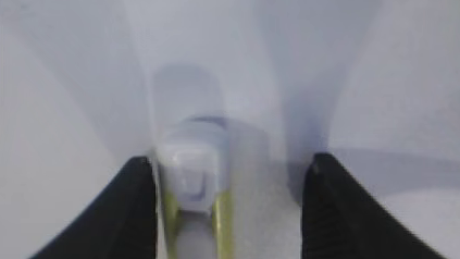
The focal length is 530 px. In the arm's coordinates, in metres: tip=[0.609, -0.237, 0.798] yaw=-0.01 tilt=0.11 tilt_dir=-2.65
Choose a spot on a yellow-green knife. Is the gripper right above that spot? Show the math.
Yellow-green knife: at (196, 254)
Where the gripper would land: (226, 170)
Error right in the picture ≈ -0.006 m
Error up in the picture ≈ -0.013 m
Picture right, in the arm's axes = (cos(yaw), sin(yaw)) = (cos(-0.01), sin(-0.01)) = (1.000, -0.010)
Picture up, in the arm's axes = (-sin(yaw), cos(yaw)) = (0.010, 1.000)
Move = error right × picture right + error up × picture up = -0.006 × (1.000, -0.010) + (-0.013) × (0.010, 1.000) = (-0.006, -0.013) m
New position = tip + move = (0.609, -0.237) + (-0.006, -0.013) = (0.603, -0.250) m
Distance to move = √((-0.006)² + (-0.013)²) = 0.014 m
Lined up (within 0.02 m)? 0.014 < 0.02, so yes
